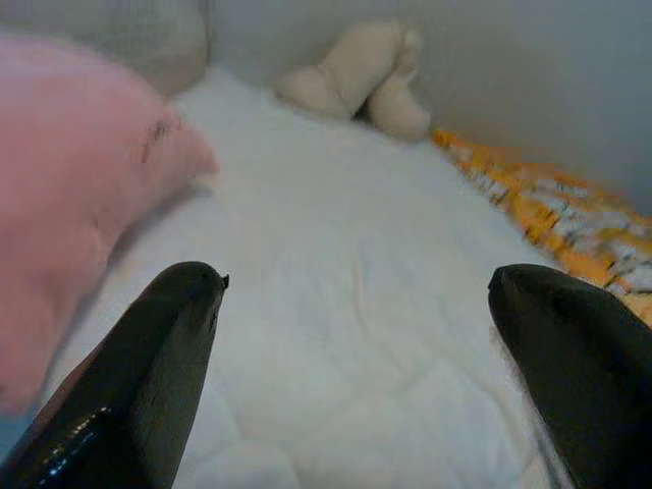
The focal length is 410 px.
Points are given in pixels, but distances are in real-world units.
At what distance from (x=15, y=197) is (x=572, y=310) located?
1.031 feet

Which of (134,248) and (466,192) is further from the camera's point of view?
(466,192)

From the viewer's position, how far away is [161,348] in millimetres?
65

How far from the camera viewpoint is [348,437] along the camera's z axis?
13.24 inches

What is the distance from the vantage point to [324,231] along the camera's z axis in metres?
0.595

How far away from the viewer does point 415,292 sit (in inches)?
21.21

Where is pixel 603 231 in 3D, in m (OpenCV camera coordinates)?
(0.729, -0.025, 1.087)

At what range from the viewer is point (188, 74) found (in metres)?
1.003

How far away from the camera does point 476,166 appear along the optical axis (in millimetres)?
1220

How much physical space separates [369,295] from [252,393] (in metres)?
0.207

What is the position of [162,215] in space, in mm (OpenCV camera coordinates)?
(-189, -30, 476)

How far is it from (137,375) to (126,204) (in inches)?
13.27

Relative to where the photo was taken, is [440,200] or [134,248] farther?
[440,200]

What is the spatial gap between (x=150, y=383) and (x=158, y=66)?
92.8cm

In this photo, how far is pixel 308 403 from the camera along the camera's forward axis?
13.54 inches

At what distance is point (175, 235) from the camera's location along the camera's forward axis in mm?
457

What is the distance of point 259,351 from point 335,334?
0.087 metres

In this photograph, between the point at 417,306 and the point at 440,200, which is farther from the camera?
the point at 440,200

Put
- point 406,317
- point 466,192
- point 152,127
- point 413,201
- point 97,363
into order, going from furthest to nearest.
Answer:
point 466,192 → point 413,201 → point 406,317 → point 152,127 → point 97,363

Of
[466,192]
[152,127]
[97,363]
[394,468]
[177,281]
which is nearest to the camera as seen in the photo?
[97,363]

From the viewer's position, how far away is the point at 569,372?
73mm

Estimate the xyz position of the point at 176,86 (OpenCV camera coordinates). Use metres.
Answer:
(-0.335, -0.346, 0.921)

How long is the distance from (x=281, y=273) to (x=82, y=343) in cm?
21.2
